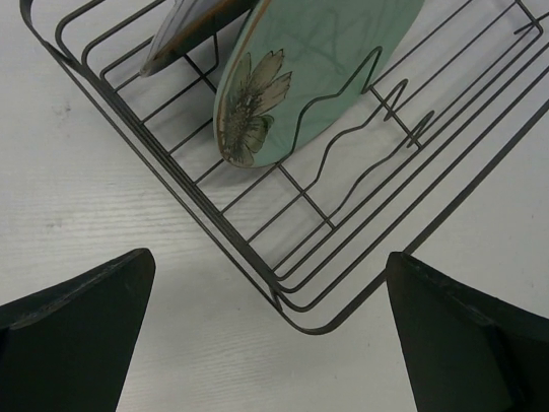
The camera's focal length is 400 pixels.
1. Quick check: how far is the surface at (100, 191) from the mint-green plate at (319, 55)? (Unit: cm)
19.3 centimeters
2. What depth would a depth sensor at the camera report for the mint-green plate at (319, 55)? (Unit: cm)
25.3 centimeters
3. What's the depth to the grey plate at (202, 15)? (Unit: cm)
17.7 centimeters
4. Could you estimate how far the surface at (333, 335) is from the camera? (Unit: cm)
33.6 centimeters
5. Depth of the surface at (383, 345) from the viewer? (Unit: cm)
34.3 centimeters
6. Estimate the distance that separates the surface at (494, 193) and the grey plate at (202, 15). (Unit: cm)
32.9 centimeters
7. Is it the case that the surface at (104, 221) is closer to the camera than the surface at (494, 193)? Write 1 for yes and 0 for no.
1
